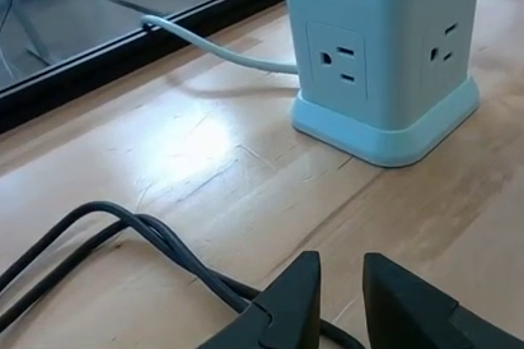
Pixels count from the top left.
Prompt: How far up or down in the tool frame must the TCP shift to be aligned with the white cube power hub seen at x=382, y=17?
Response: 0.067 m up.

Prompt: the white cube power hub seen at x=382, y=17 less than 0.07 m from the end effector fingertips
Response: No.

